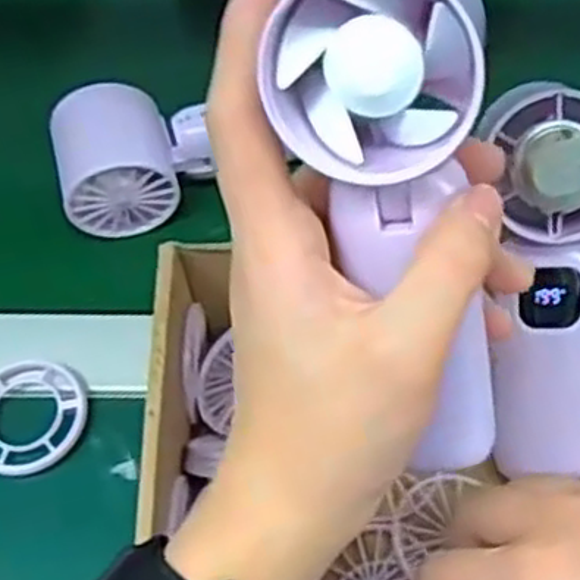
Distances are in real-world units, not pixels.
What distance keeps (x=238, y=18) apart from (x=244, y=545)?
13.5cm

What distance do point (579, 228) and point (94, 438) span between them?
22.9cm

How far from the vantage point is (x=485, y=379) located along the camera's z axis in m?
0.289

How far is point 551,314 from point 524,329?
0.012m

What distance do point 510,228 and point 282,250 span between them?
0.127 m

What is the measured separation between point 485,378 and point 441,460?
0.029 m

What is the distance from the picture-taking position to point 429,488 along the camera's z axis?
1.290ft

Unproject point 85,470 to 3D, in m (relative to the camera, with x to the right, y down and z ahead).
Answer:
(-0.088, 0.078, 0.424)

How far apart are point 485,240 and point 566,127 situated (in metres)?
0.108

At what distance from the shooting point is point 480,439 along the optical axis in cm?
29.5

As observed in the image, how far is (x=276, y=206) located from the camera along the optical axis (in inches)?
9.81

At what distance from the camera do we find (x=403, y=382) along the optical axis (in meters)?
0.239

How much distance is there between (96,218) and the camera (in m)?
0.483

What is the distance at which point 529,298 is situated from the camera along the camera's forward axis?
363 millimetres

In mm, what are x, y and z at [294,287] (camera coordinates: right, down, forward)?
(2, -1, 249)

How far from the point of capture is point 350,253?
0.880ft

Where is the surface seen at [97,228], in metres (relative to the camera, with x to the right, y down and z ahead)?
(-0.094, -0.030, 0.486)

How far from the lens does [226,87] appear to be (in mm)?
243
